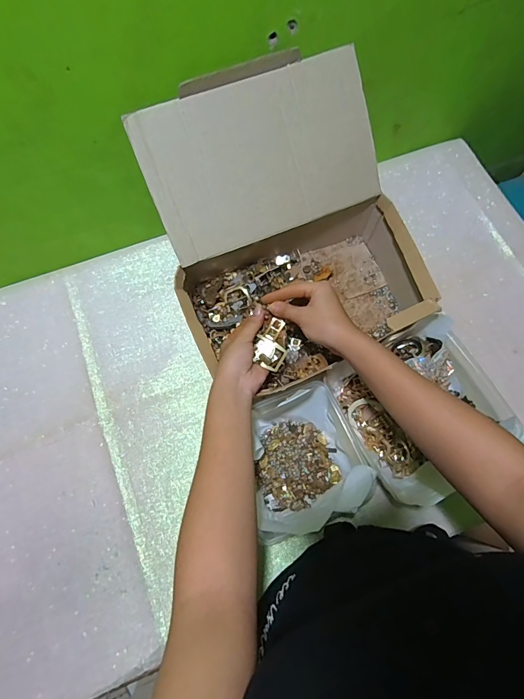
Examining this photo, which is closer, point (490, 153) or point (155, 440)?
point (155, 440)

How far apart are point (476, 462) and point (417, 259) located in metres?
0.29

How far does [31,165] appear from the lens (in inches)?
19.28

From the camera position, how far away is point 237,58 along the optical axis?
45.7cm

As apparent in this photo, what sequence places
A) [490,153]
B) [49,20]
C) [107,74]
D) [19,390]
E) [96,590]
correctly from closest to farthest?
[49,20]
[107,74]
[96,590]
[19,390]
[490,153]

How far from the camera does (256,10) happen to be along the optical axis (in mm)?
431

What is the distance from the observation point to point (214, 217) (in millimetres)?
518

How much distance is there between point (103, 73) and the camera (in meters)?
0.42

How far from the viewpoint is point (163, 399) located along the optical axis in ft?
1.88

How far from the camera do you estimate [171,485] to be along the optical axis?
532 millimetres

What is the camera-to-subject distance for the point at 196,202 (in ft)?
1.67

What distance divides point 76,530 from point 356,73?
0.72 metres

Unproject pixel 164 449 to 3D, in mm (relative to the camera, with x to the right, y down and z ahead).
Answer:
(-141, 144, 548)

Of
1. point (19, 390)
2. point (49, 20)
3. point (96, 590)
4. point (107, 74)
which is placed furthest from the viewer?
point (19, 390)

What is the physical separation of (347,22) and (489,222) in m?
0.39

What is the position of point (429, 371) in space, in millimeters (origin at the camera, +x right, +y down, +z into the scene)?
(234, 30, 528)

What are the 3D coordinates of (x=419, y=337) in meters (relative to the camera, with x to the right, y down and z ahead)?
(0.233, -0.018, 0.560)

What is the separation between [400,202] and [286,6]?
1.169ft

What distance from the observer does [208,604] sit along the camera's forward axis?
0.960ft

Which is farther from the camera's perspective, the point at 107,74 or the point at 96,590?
the point at 96,590

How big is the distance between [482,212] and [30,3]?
0.68 m

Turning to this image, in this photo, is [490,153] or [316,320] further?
[490,153]

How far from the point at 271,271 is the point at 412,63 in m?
0.37
